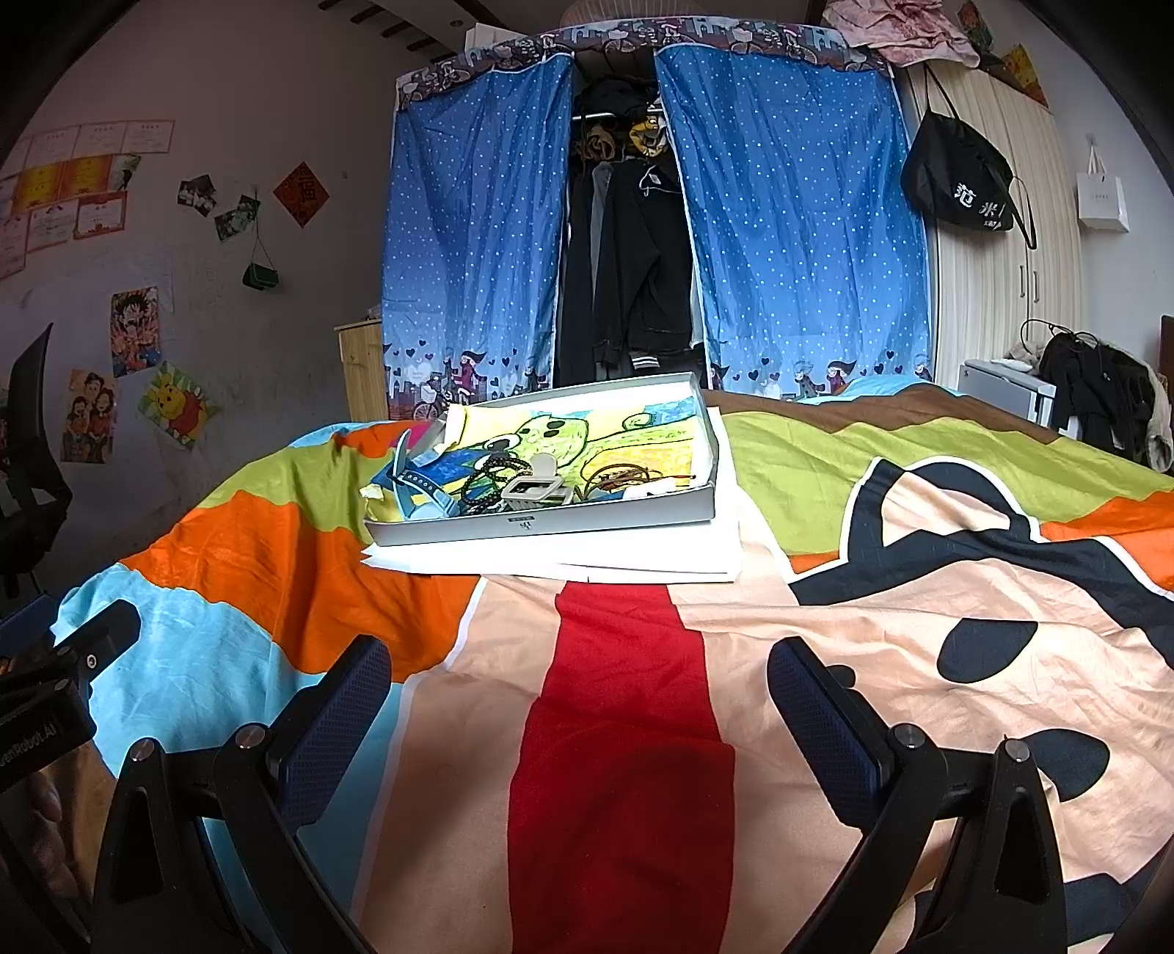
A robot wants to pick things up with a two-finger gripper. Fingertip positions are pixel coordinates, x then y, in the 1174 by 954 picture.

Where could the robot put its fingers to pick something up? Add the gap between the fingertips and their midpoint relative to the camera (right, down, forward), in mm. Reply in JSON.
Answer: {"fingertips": [[619, 487], [627, 522]], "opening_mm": 53, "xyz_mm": [36, -6, 375]}

